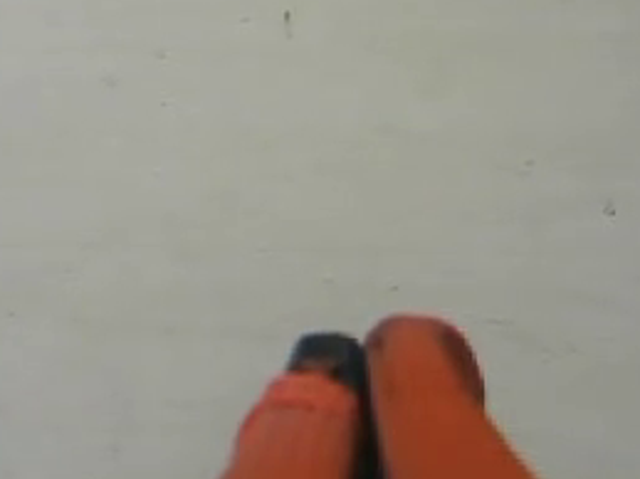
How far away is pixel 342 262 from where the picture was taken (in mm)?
402

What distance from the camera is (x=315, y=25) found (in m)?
0.518

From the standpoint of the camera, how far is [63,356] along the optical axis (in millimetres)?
383

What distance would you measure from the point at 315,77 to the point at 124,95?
3.04 inches

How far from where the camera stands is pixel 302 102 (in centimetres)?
47.4

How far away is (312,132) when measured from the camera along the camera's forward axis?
1.507 ft

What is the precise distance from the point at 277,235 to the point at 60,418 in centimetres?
9.5

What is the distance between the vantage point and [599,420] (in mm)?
344

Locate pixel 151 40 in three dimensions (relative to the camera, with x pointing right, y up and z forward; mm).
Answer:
(-73, 86, 522)

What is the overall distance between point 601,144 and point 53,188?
20.0 cm

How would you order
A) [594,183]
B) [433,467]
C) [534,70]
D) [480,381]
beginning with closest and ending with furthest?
[433,467] < [480,381] < [594,183] < [534,70]

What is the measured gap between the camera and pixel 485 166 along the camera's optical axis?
43.2 cm

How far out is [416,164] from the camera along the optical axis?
438 mm

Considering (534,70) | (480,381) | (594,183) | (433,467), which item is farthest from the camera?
(534,70)

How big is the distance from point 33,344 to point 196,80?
0.148m

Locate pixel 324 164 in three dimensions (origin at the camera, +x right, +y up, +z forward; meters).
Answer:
(0.002, 0.027, 0.443)

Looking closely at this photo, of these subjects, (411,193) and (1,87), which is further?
(1,87)

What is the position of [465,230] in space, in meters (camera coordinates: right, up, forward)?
(0.049, 0.003, 0.409)

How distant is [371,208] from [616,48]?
13.6 centimetres

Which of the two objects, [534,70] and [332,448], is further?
[534,70]

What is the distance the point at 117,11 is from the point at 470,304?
0.805 feet

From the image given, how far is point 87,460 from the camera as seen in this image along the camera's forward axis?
351mm

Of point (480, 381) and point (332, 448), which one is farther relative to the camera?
point (480, 381)
